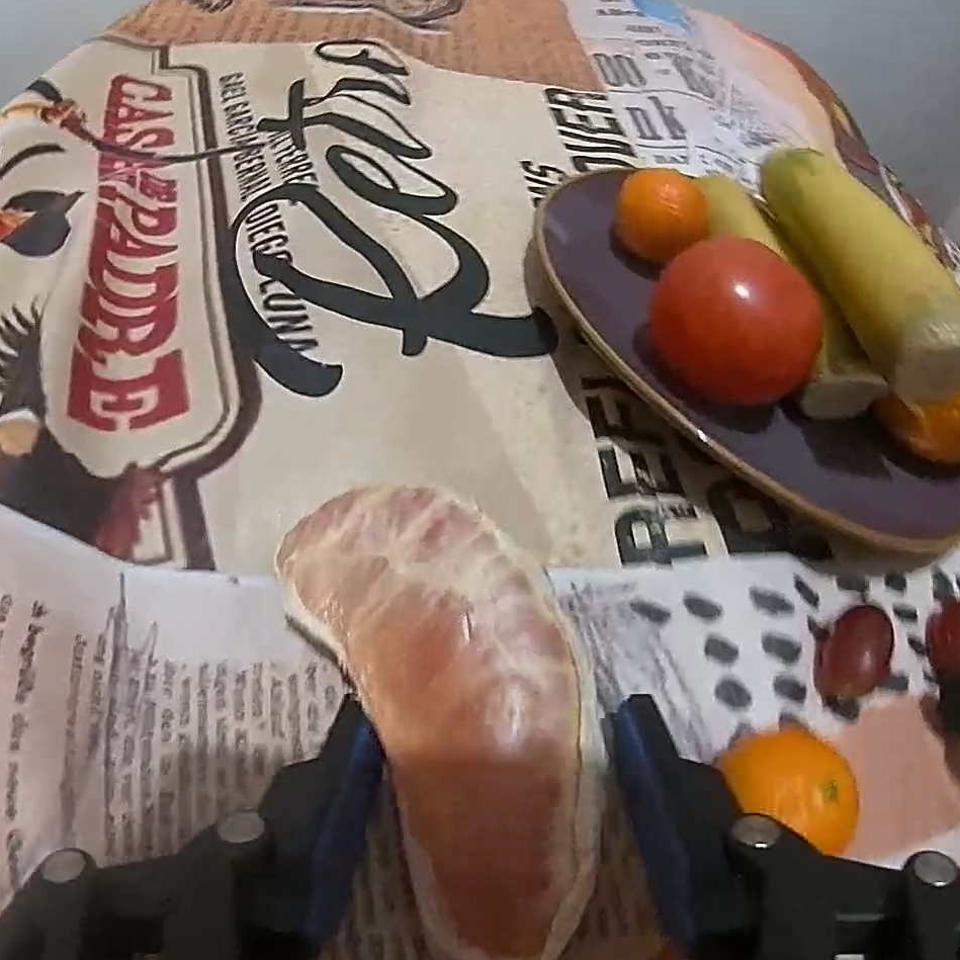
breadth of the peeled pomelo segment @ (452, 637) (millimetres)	40
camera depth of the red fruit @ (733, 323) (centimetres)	14
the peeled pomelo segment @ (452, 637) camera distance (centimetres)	11
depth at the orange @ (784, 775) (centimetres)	10
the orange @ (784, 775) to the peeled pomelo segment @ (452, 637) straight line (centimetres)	7
